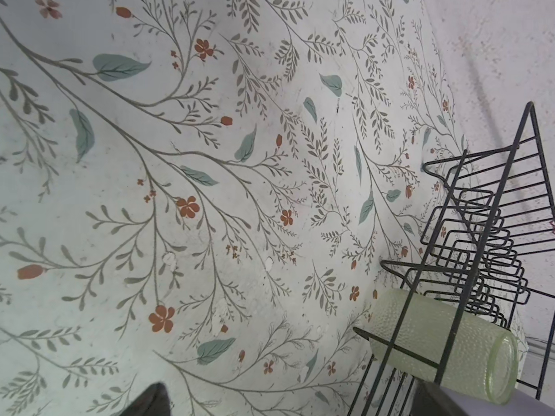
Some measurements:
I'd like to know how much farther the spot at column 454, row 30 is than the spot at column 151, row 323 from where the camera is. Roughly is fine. 22 centimeters.
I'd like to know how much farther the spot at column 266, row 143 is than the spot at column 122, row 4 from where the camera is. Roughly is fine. 6 centimeters.
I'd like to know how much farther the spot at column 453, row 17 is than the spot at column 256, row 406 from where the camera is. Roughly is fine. 16 centimeters.
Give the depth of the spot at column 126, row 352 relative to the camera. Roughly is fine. 20 centimeters.
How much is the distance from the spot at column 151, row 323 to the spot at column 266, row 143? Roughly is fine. 16 centimeters.
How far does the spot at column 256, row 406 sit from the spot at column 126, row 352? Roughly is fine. 13 centimeters.
